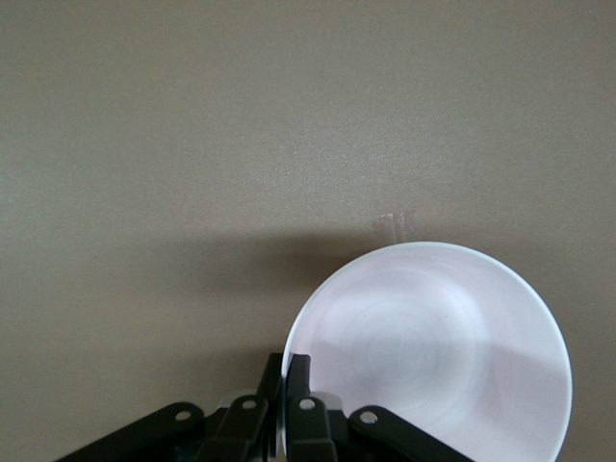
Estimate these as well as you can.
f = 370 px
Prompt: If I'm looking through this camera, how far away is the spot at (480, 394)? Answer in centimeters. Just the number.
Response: 17.1

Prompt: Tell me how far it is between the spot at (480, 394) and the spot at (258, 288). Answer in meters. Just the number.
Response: 0.117

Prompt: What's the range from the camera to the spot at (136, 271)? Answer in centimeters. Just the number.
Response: 19.7

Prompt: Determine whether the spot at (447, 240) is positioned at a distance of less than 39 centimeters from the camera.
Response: Yes

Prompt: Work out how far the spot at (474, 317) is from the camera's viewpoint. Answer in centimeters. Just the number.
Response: 17.5

